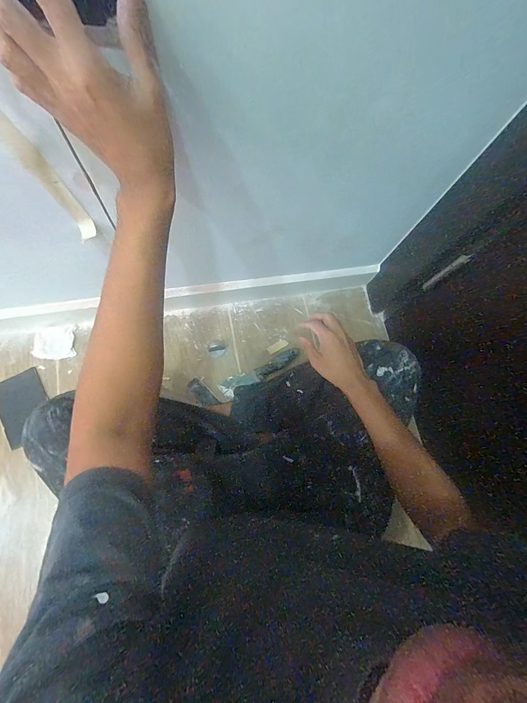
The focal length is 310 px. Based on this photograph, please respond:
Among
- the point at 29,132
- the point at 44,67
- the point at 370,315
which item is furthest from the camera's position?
the point at 370,315

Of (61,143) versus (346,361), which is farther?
(346,361)

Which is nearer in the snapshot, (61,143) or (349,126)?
(61,143)

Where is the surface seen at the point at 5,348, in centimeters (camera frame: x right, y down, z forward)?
(-65.7, -0.9, 78.2)

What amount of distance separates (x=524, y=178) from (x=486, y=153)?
10.5 cm

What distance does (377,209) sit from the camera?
65.6 cm

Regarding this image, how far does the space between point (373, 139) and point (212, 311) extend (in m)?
0.53

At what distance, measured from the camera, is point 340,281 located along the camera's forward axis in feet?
3.08

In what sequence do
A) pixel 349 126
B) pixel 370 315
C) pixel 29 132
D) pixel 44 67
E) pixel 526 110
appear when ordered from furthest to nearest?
pixel 370 315
pixel 349 126
pixel 526 110
pixel 29 132
pixel 44 67

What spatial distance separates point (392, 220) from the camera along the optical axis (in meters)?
0.67

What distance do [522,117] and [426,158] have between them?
15.1 cm

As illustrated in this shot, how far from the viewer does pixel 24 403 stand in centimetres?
74.5

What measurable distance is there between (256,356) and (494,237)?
0.56 metres

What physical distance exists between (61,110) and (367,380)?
54.2 centimetres

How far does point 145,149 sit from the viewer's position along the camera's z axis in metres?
0.28

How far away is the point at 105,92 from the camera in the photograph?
0.24 meters

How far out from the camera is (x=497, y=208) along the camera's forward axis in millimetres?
445

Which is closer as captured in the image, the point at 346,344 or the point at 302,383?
the point at 346,344

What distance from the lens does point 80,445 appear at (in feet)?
0.91

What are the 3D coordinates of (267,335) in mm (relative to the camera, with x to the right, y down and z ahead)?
(11, -46, 860)

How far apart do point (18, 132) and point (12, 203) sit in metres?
0.58

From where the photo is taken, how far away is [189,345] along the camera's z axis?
820mm

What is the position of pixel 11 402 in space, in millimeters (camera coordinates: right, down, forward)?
(-611, 124, 745)
